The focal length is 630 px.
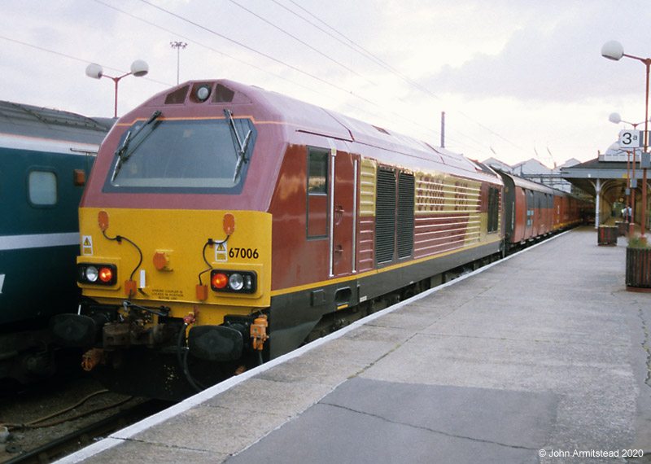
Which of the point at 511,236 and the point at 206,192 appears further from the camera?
the point at 511,236

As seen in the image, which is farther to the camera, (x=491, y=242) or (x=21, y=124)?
(x=491, y=242)

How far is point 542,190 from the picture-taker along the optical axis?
31.4 meters

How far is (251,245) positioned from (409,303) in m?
4.61

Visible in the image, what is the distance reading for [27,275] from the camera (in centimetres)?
715

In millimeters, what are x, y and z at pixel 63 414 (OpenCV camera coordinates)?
(-2992, 2089, 7195)

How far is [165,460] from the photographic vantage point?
387 centimetres

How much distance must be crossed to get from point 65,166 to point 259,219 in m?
3.41

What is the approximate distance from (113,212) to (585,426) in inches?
183

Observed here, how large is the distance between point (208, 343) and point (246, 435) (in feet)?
4.90

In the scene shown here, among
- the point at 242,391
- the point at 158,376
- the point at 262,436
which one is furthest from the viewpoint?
the point at 158,376

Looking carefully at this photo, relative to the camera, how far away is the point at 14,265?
22.8ft

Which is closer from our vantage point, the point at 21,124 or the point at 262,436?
the point at 262,436

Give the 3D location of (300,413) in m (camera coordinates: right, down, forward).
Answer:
(-0.19, 1.36, 4.72)

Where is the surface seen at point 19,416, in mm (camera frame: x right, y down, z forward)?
(-3479, 2093, 7145)

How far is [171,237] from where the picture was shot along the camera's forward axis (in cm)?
609

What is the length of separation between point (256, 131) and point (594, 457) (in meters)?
4.04

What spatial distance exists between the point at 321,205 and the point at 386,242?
7.32ft

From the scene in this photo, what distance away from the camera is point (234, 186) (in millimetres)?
5961

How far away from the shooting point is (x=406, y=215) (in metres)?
9.50

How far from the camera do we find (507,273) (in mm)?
15031

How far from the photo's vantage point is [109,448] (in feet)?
13.2

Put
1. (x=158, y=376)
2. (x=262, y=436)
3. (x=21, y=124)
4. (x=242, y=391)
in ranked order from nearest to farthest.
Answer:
1. (x=262, y=436)
2. (x=242, y=391)
3. (x=158, y=376)
4. (x=21, y=124)
